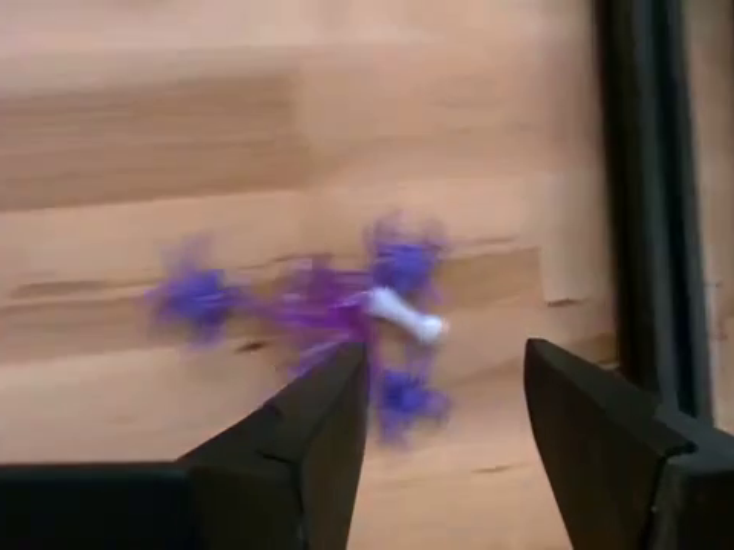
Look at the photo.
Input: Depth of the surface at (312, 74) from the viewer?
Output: 0.154 m
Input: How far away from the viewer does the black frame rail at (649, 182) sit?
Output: 0.148 m
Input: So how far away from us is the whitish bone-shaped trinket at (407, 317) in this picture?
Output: 0.156 m
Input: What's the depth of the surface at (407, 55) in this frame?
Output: 0.155 m
